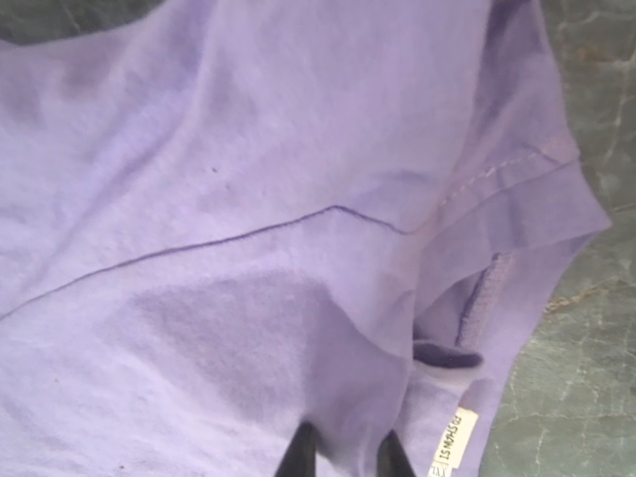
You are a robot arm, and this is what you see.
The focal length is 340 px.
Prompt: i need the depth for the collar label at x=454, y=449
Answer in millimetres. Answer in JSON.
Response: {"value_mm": 132}

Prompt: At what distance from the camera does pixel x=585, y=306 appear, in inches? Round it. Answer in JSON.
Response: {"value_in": 4}

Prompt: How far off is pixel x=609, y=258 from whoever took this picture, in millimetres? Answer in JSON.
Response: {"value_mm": 95}

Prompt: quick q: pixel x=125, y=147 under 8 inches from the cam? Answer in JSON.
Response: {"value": true}

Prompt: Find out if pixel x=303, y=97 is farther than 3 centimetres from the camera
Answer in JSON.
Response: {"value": true}

